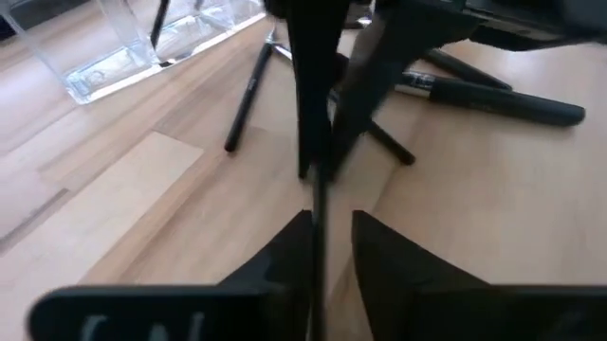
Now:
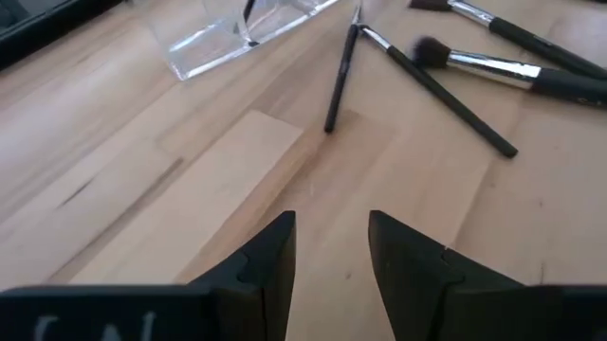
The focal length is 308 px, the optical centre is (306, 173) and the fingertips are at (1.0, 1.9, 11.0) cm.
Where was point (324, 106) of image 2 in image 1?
[227, 125]
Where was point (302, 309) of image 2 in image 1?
out of view
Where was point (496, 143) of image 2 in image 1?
[396, 152]
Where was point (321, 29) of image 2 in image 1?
[236, 49]
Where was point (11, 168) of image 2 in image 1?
out of view
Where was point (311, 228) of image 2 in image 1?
[198, 255]
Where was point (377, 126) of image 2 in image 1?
[281, 142]
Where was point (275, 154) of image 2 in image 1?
[170, 178]
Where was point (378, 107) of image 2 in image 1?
[284, 123]
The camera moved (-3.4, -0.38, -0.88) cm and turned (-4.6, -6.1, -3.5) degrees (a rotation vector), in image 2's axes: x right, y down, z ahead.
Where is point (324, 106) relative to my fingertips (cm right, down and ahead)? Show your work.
Match in image 1: (227, 125)
Lens distortion: small
With the camera's turn undone = (227, 125) rotated by (4.6, 6.1, 3.5) degrees = (264, 97)
Shift in x = 264 - 324 = -60 px
Pixels from centre = 264 - 306 = -42 px
Depth = (focal length × move right - pixels from centre × move ahead) / shift = (308 × (-3.4) - (-42) × (-0.88)) / (-60) = (-1047.2 - 36.96) / (-60) = -1084.16 / (-60) = 18.1 cm
Right of the camera = (x - centre x) × depth / focal length = (324 - 306) × 18.1 / 308 = 1.1 cm
Down from the camera = (y - centre y) × depth / focal length = (106 - 173) × 18.1 / 308 = -3.9 cm
From the fingertips = (right, down, depth) - fingertips = (1.1, -3.9, 18.1) - (1.0, 1.9, 11.0) = (0.1, -5.8, 7.1) cm
If I closed now, would that point be between the fingertips? no
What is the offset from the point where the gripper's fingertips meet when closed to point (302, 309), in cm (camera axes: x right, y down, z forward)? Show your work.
Match in image 1: out of view, so can't triangulate
Depth by eye ≈ 12.0 cm
Right of the camera = (x - centre x) × depth / focal length = (302 - 306) × 12.0 / 308 = -0.2 cm
Down from the camera = (y - centre y) × depth / focal length = (309 - 173) × 12.0 / 308 = 5.3 cm
From the fingertips = (right, down, depth) - fingertips = (-0.2, 5.3, 12.0) - (1.0, 1.9, 11.0) = (-1.2, 3.4, 1.0) cm
If I closed now, would that point be between the fingertips? no
